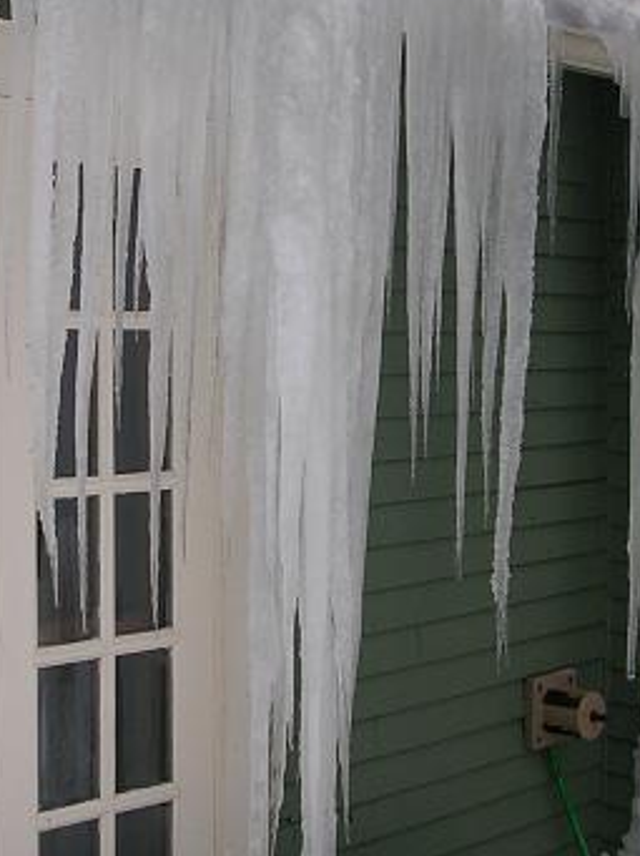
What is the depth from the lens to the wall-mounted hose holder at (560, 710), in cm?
390.4
